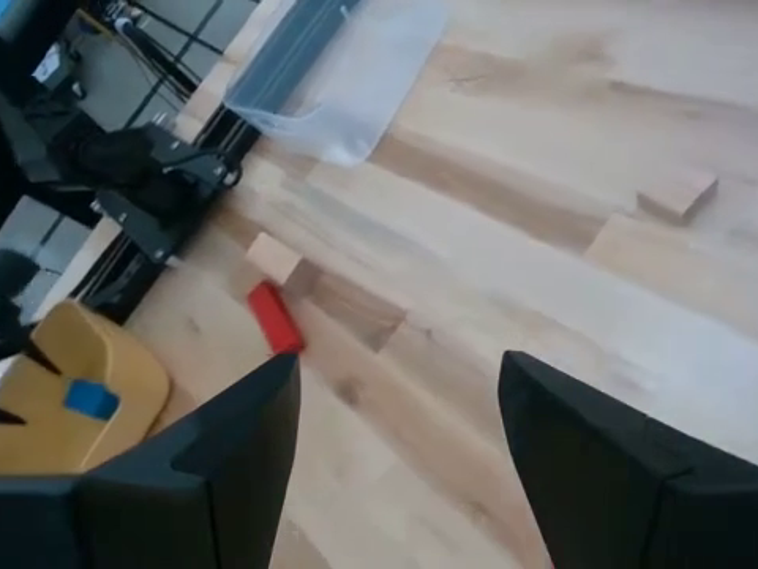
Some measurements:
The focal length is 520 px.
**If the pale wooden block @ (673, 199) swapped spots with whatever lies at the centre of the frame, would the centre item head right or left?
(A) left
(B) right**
B

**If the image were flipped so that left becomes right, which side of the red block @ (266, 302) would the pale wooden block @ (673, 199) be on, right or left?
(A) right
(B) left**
B

